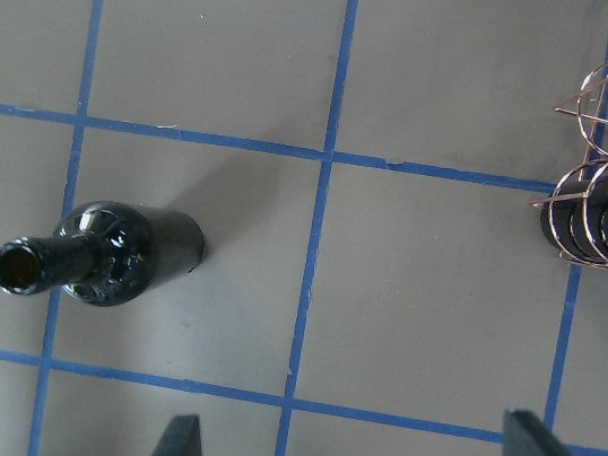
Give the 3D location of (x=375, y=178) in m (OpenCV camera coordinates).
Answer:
(0.067, -0.046, 0.488)

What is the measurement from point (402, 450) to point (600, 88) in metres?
0.39

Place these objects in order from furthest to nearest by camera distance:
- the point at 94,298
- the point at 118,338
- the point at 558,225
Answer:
the point at 118,338
the point at 558,225
the point at 94,298

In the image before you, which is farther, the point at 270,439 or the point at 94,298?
the point at 270,439

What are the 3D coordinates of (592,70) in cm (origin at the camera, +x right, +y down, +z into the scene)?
(26.5, -14.5, 47.4)

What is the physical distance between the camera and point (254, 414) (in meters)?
0.50

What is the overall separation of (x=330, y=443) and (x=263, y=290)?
0.16m

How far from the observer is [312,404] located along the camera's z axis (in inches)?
19.53

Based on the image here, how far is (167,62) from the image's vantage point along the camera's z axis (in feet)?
1.64

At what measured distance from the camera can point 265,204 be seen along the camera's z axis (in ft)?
1.63

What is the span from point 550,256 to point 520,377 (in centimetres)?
11.7

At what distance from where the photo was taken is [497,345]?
484mm

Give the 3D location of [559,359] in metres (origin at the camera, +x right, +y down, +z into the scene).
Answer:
(0.238, 0.123, 0.481)

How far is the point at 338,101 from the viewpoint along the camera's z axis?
0.49m

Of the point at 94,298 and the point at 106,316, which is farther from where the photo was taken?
the point at 106,316

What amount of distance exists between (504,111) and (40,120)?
44.1cm

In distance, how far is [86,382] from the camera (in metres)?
0.51

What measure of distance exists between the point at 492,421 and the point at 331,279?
201 mm

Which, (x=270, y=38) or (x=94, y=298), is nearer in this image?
(x=94, y=298)

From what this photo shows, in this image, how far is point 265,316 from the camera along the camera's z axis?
1.633 feet

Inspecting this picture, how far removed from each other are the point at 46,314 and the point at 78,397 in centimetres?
8.7

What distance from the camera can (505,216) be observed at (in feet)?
1.58

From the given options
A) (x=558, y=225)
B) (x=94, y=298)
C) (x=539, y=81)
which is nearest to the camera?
(x=94, y=298)
